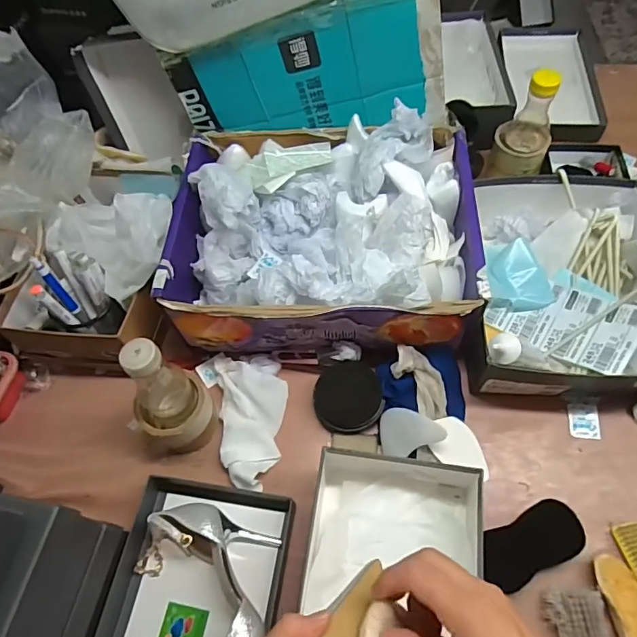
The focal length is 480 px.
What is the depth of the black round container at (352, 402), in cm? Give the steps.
Endpoints: (347, 361), (347, 434)
Actual size ~ 9.7 cm
Apparent size = 434 - 361 = 73 px
Depth = focal length * actual size / apparent size = 480 * 9.7 / 73 = 63.8 cm
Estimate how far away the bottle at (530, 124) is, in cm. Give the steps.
Endpoints: (543, 68), (512, 176)
Actual size ~ 17.2 cm
Apparent size = sqrt((543 - 512)**2 + (176 - 68)**2) = 112 px
Depth = focal length * actual size / apparent size = 480 * 17.2 / 112 = 73.7 cm
